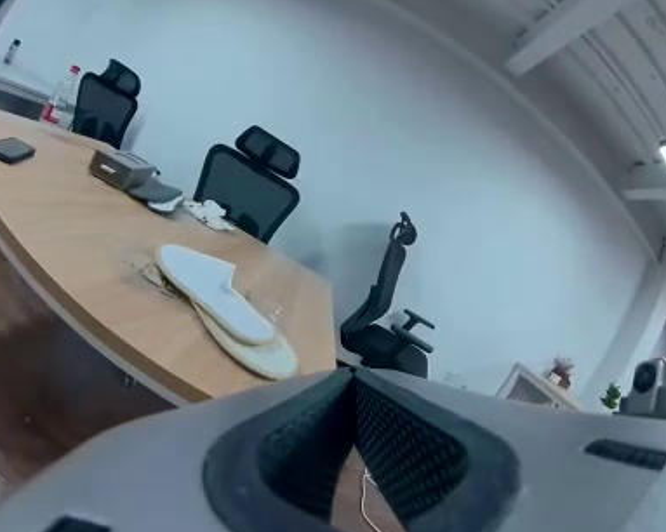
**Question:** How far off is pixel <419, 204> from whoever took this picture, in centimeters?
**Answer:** About 177.5 centimeters.

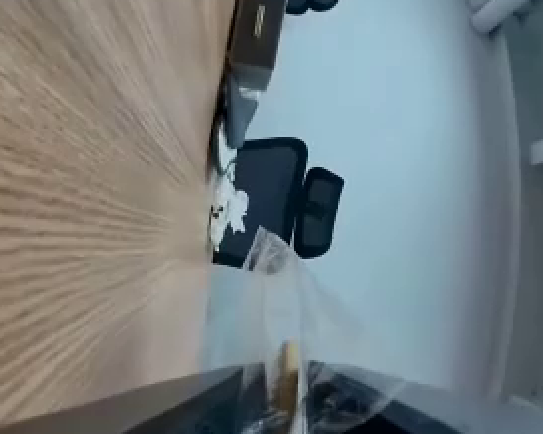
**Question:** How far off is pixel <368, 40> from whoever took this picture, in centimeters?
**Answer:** About 176.3 centimeters.

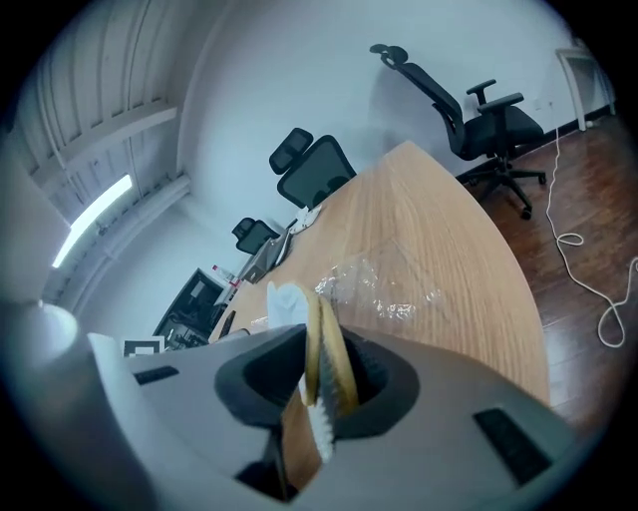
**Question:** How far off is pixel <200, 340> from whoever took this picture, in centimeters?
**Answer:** About 202.5 centimeters.

